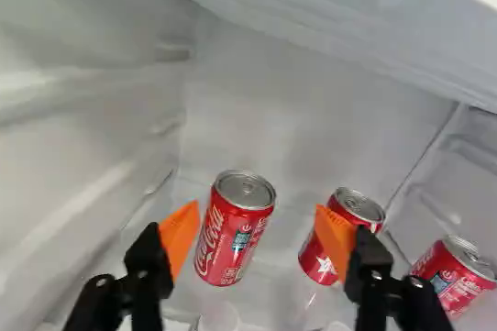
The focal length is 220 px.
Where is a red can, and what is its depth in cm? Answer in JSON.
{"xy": [241, 205], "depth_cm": 17.1}
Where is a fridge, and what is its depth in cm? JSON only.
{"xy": [131, 68], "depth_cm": 16.6}
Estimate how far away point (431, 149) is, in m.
0.32
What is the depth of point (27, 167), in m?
0.11
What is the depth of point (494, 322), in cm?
20.9
